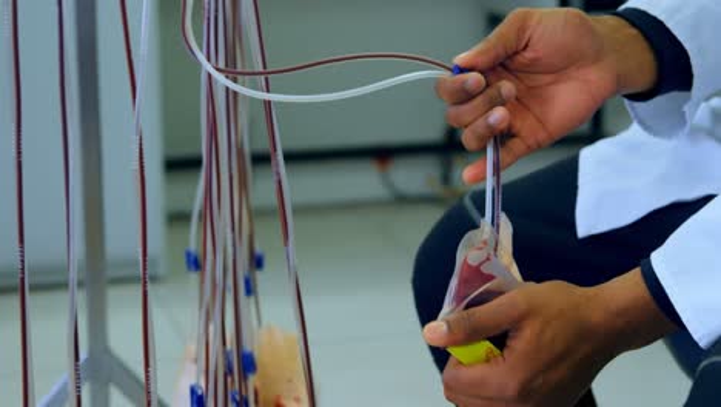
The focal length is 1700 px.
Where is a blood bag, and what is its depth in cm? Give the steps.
Location: (481, 281)
Edge pixels: (464, 363), (503, 215)
Size in pixels = √((503 - 464)² + (363 - 215)²) = 153 px
Physical size ≈ 14.0 cm
Distance from the camera = focal length · physical size / size in pixels = 1700 · 14.0 / 153 = 155.6 cm
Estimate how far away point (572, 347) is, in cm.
158.9
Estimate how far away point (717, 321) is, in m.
1.576
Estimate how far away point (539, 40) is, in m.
1.794
